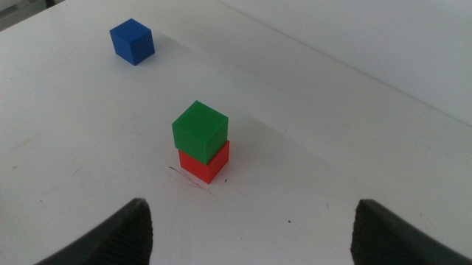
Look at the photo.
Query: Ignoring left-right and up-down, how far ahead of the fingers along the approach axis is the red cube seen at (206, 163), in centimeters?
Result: Around 29.6 centimeters.
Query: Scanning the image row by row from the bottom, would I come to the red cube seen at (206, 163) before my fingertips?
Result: Nope.
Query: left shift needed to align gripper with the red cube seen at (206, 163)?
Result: Yep.
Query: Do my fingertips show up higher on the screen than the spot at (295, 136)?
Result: Nope.
